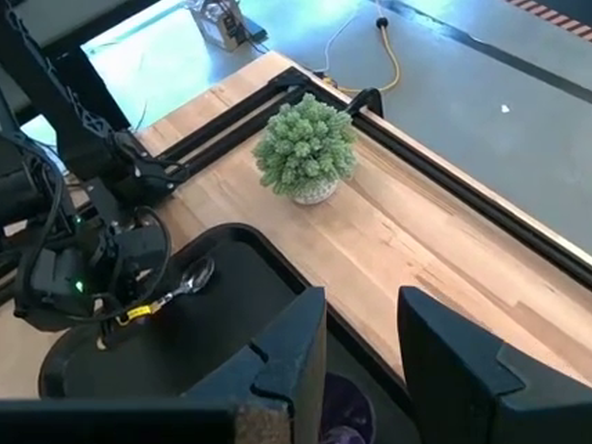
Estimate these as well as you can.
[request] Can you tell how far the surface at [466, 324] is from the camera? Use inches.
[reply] 3.2
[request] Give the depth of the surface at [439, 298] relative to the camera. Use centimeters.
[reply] 57.4
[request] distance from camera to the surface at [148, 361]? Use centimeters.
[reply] 61.0
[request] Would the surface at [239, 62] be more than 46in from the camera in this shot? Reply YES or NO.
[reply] YES.
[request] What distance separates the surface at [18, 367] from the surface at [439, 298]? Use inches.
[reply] 23.2
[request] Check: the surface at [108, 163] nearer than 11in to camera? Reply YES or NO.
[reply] NO.
